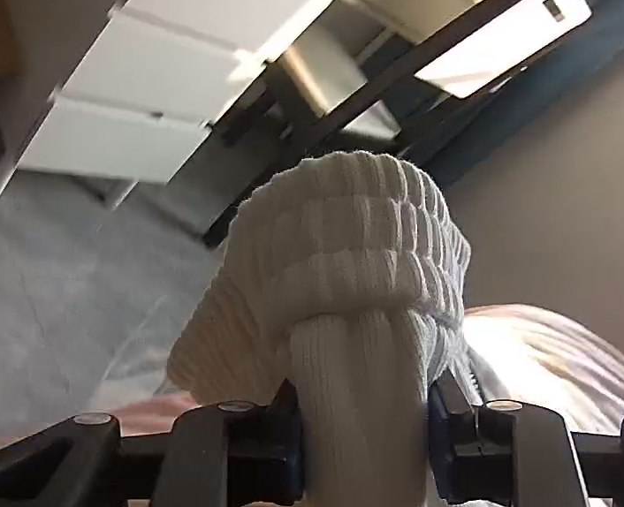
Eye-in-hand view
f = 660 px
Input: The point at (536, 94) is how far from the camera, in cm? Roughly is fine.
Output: 180 cm
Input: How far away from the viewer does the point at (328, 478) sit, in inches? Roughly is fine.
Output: 4 in
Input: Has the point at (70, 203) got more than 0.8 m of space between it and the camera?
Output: yes
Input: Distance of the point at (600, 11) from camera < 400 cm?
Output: yes
